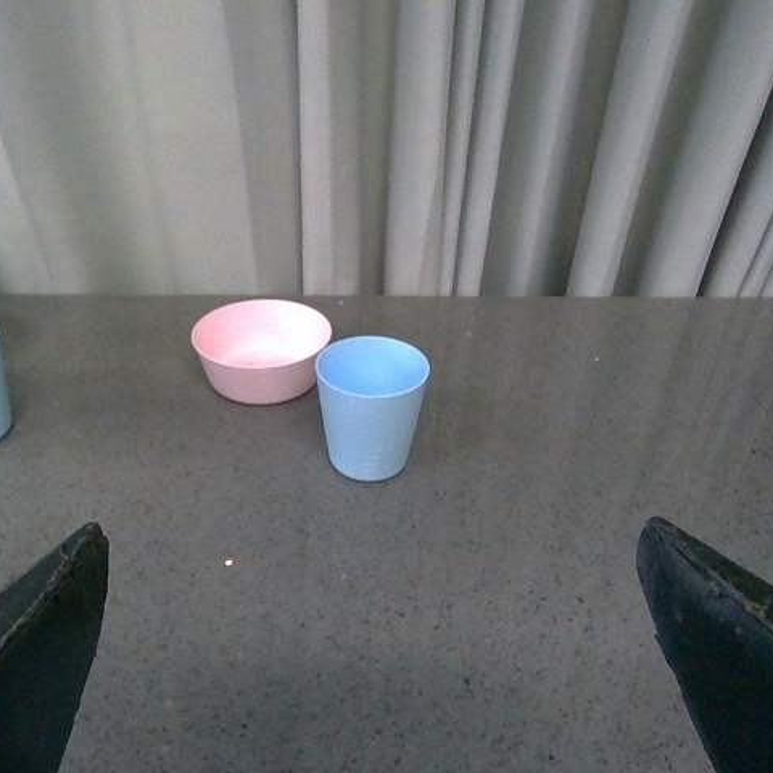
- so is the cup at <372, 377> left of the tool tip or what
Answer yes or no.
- No
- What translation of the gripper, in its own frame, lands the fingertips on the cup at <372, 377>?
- 3.2 cm to the right; 15.9 cm down; 34.4 cm forward
